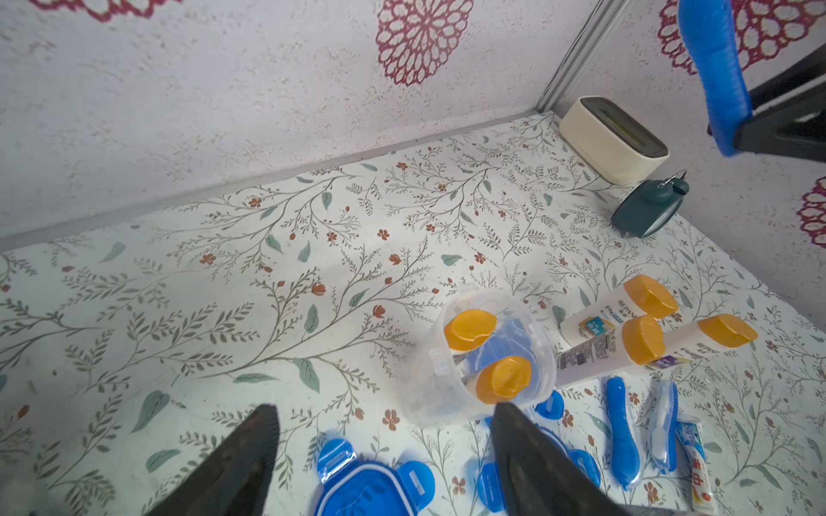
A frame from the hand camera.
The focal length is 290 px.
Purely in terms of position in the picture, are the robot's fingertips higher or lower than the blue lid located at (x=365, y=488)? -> higher
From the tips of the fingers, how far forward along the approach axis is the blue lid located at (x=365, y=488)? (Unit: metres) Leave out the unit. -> 0.072
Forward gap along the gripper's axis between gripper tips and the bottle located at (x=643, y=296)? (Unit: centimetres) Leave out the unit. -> 17.9
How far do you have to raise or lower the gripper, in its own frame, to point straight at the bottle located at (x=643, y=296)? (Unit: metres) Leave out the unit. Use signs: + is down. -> 0.077
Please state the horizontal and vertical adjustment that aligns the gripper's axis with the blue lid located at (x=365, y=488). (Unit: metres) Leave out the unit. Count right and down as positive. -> -0.023, 0.187
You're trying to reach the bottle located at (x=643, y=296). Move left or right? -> right
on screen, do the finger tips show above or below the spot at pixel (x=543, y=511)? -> above
